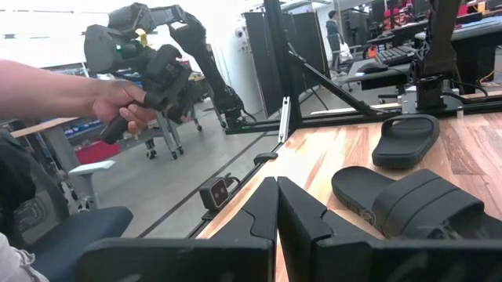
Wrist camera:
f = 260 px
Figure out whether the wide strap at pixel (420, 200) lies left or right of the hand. right
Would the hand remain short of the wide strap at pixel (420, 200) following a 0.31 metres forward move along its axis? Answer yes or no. no
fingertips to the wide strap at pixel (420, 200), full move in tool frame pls 0.181 metres to the right, 0.107 metres down and 0.149 metres forward
